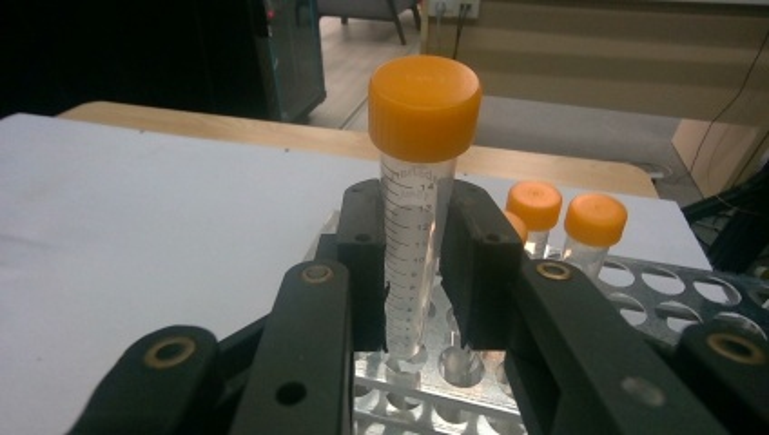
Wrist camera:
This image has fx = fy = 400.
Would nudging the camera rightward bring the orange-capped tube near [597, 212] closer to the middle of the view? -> yes
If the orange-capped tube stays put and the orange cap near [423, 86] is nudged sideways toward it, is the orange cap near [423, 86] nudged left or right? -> right
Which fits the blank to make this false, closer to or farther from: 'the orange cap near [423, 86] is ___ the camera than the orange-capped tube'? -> farther from
